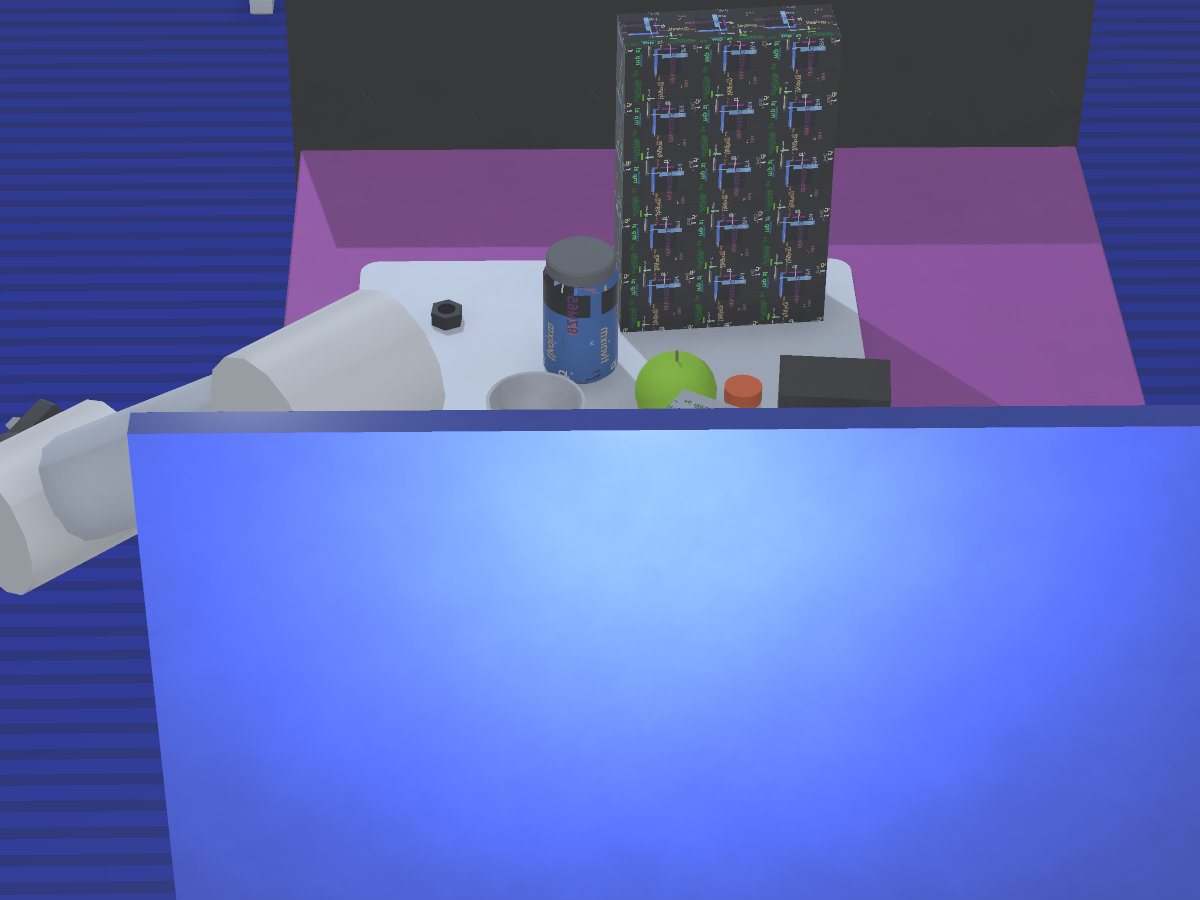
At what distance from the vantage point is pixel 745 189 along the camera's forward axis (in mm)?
2654

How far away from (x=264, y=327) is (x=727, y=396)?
5.365 feet

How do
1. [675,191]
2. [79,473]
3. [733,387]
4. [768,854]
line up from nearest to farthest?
[768,854]
[79,473]
[733,387]
[675,191]

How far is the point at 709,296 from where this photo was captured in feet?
8.92

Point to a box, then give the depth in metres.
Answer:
[724,165], 2.637 metres

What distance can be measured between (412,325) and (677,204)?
29.08 inches

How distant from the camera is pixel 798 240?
2693mm

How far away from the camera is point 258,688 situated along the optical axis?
1848 millimetres

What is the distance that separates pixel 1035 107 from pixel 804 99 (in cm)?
47.9

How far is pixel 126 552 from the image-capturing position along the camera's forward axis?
3.62 meters

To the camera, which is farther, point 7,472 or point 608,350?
point 608,350

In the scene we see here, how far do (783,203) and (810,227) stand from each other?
0.119 feet

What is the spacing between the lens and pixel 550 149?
297.5 centimetres

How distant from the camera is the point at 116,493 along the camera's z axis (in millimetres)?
2072

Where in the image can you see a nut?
[446, 315]

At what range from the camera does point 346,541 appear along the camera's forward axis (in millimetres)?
1780

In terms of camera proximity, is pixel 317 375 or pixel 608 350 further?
pixel 608 350

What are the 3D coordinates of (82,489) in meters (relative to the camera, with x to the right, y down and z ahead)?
(-0.350, 0.027, 2.092)

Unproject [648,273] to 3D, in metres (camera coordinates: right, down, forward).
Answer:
(0.042, -0.154, 2.696)
